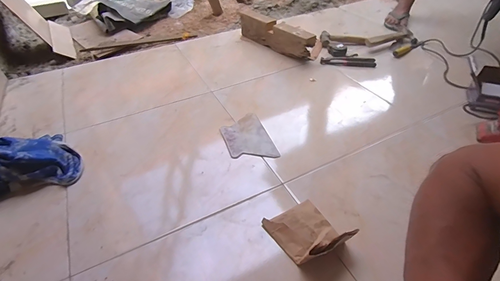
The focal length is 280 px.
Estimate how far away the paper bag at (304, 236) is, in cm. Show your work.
Opposite edges: (261, 221), (359, 230)
Actual size ~ 20.4 cm
Size in the image = sqrt((359 - 261)**2 + (230 - 221)**2) = 98 px
Distance from the camera = focal length * actual size / size in the image = 280 * 20.4 / 98 = 58.3 cm
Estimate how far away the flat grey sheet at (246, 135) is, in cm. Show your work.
Opposite edges: (250, 113), (272, 158)
Actual size ~ 15.1 cm
Size in the image = sqrt((272 - 250)**2 + (158 - 113)**2) = 50 px
Distance from the camera = focal length * actual size / size in the image = 280 * 15.1 / 50 = 84.6 cm
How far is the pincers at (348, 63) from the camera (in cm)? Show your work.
Opposite edges: (320, 60), (376, 63)
Actual size ~ 23.1 cm
Size in the image = sqrt((376 - 320)**2 + (63 - 60)**2) = 56 px
Distance from the camera = focal length * actual size / size in the image = 280 * 23.1 / 56 = 115.5 cm
